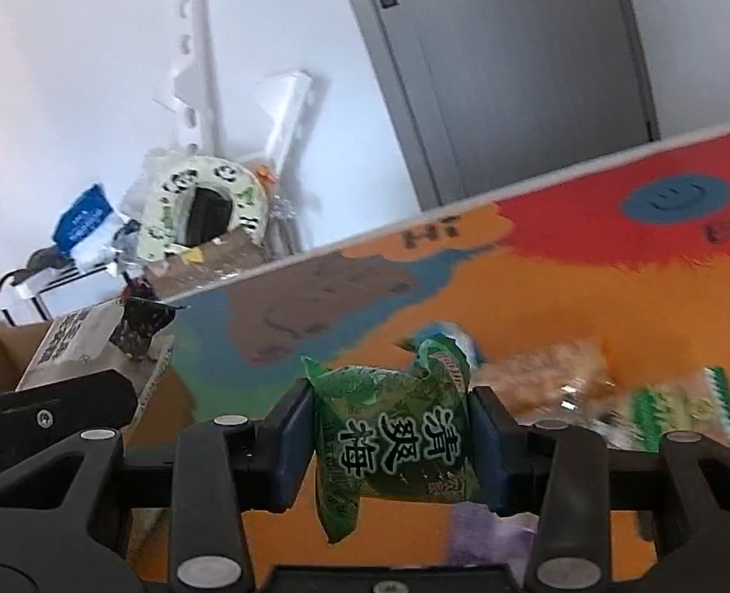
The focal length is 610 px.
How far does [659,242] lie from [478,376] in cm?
19.6

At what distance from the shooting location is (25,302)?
2.181 metres

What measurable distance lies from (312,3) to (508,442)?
1913 millimetres

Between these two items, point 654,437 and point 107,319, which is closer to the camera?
point 107,319

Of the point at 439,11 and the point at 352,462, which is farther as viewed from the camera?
the point at 439,11

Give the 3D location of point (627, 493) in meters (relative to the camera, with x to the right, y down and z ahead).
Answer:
(0.042, 0.032, 0.089)

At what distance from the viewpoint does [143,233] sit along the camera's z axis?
1763 millimetres

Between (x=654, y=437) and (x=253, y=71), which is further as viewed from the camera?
(x=253, y=71)

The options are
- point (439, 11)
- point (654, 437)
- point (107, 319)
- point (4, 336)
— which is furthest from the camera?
point (439, 11)

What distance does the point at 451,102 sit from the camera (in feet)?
6.238

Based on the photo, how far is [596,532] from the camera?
6.6cm

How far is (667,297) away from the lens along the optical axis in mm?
349

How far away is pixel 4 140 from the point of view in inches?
78.48

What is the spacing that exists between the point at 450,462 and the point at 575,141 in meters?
2.027

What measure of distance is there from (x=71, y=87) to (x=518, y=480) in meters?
2.220

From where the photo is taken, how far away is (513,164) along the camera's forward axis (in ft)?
6.538

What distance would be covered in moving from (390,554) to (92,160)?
210.4 centimetres

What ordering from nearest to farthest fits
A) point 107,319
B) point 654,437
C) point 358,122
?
point 107,319
point 654,437
point 358,122

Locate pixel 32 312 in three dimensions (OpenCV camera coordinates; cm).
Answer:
(-136.1, 8.8, 225.7)

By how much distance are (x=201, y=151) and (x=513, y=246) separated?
156.4 centimetres

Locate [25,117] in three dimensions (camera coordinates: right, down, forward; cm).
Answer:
(-126.2, -63.3, 194.8)

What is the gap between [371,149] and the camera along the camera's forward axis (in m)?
1.978

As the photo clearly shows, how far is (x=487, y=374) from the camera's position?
1.024ft
